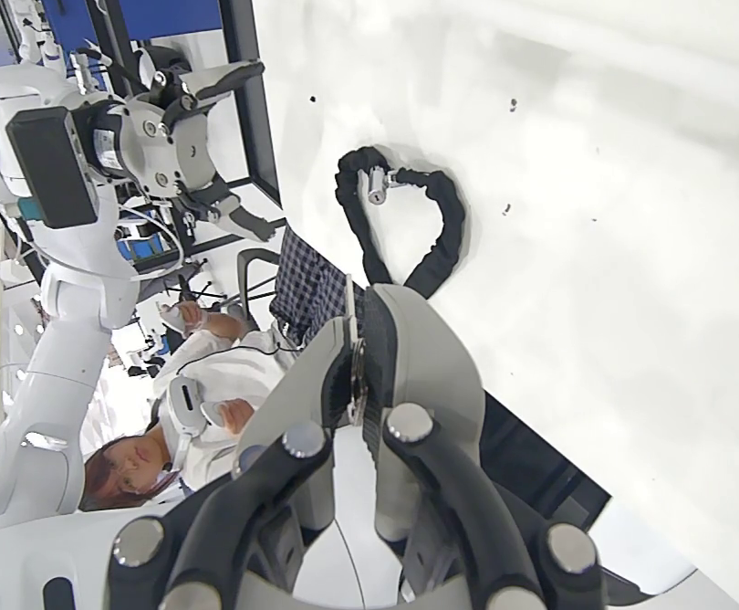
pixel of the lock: (397, 213)
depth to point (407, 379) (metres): 0.101
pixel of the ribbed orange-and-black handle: Not in frame
